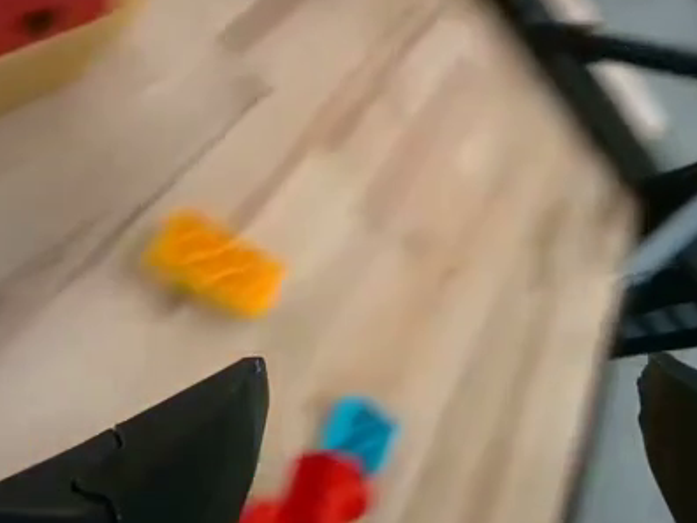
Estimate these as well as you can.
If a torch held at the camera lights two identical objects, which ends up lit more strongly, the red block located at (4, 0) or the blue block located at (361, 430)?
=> the red block
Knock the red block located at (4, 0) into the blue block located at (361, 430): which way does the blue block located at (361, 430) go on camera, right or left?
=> right
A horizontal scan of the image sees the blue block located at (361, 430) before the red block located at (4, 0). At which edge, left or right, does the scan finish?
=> left
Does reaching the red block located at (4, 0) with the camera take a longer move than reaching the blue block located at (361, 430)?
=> no
